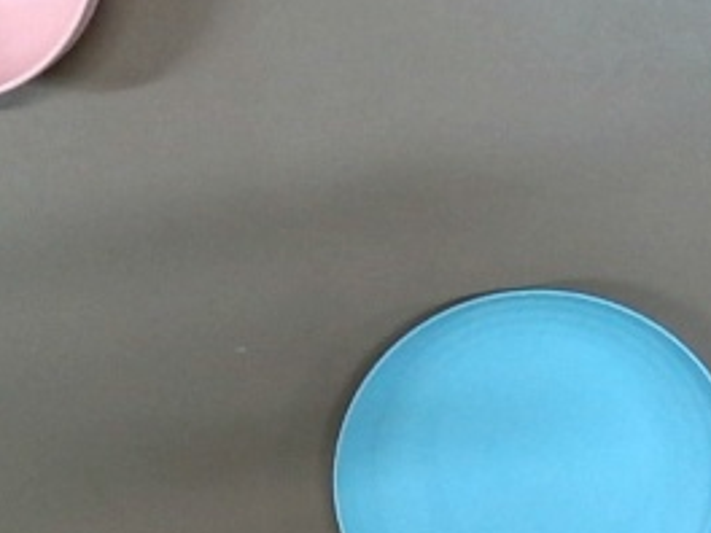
From where this photo was taken, how far away is the blue plate at pixel 539,477 (inches)? Round it. 20 inches
Tell me how far into the scene pixel 478,493 sits, measured from the camera. [inches] Round it. 20 inches
How far does the camera sit from pixel 249,257 (inches)? Round it. 21 inches
Distance of pixel 316,208 from the lens (inches)? Round it. 20 inches
Let me know the depth of pixel 381,426. [inches] Round it. 21 inches
What's the camera's distance to pixel 211,224 (inches)? Round it. 21 inches
What is the depth value of pixel 206,364 (inches)? Round it. 21 inches
